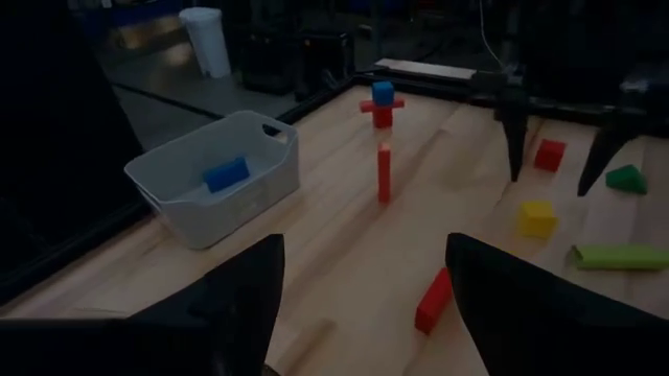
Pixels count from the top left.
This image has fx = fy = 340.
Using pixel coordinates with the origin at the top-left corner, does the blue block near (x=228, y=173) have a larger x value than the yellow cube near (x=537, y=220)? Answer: No
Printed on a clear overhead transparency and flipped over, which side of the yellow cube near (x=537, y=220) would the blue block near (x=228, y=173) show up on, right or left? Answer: Right
